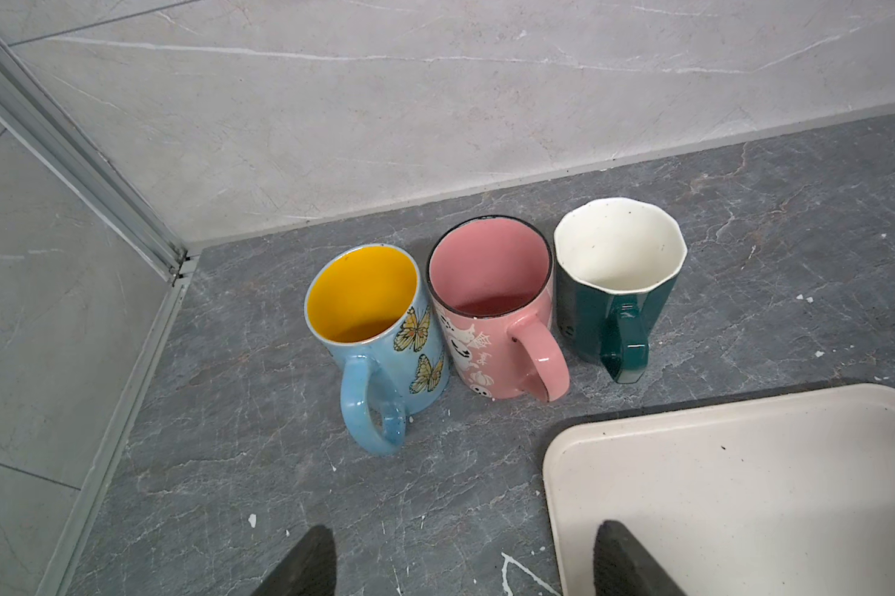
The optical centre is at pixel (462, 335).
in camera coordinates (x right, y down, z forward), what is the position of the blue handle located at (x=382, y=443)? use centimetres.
-5.7, 7.8, 27.7
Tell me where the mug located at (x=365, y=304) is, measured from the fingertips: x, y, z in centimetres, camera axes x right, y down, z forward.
-8.1, -6.3, 23.9
